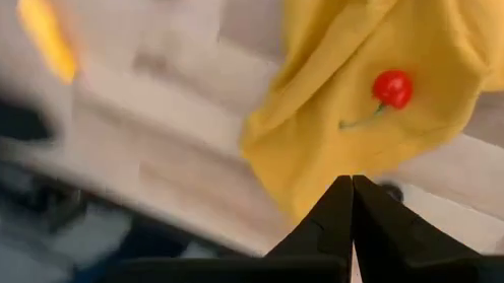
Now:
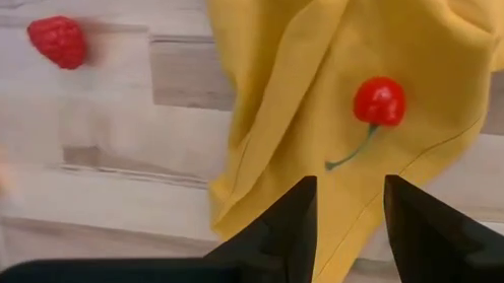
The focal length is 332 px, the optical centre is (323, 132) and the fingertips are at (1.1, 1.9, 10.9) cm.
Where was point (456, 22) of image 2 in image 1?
[466, 48]
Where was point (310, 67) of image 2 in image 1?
[348, 50]
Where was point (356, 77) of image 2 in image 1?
[380, 66]
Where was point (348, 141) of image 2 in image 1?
[360, 111]
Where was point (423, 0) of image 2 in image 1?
[447, 23]
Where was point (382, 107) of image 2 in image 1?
[393, 93]
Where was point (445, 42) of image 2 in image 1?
[453, 60]
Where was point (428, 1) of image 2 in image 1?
[450, 25]
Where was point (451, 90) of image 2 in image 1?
[447, 96]
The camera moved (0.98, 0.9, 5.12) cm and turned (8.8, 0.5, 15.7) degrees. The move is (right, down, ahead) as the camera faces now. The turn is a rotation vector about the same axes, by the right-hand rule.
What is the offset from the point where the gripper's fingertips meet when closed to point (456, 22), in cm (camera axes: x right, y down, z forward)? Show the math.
In image 1: (466, 48)
Lens distortion: small
With the camera's turn undone = (466, 48) rotated by (-8.8, -0.5, -15.7) degrees = (438, 67)
Disparity in y = 67 - 22 = 45 px
Pixels from centre = 67 - 132 = -65 px
Depth = (focal length * move down - pixels from centre * move ahead) / disparity = (332 * 0.9 - (-65) * 5.12) / 45 = (298.8 - (-332.8)) / 45 = 631.6 / 45 = 14.0 cm
Right of the camera = (x - centre x) * depth / focal length = (456 - 323) * 14.0 / 332 = 5.6 cm
Down from the camera = (y - centre y) * depth / focal length = (22 - 132) * 14.0 / 332 = -4.6 cm
From the fingertips = (right, down, depth) - fingertips = (5.6, -4.6, 14.0) - (1.1, 1.9, 10.9) = (4.5, -6.5, 3.1) cm
Between the fingers? no
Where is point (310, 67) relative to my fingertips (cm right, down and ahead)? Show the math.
In image 1: (348, 50)
Lens distortion: small
With the camera's turn undone = (348, 50) rotated by (-8.8, -0.5, -15.7) degrees = (329, 99)
Disparity in y = 99 - 67 = 32 px
Pixels from centre = 99 - 132 = -33 px
Depth = (focal length * move down - pixels from centre * move ahead) / disparity = (332 * 0.9 - (-33) * 5.12) / 32 = (298.8 - (-168.96)) / 32 = 467.76 / 32 = 14.6 cm
Right of the camera = (x - centre x) * depth / focal length = (310 - 323) * 14.6 / 332 = -0.6 cm
Down from the camera = (y - centre y) * depth / focal length = (67 - 132) * 14.6 / 332 = -2.9 cm
From the fingertips = (right, down, depth) - fingertips = (-0.6, -2.9, 14.6) - (1.1, 1.9, 10.9) = (-1.7, -4.8, 3.7) cm
Between the fingers? no
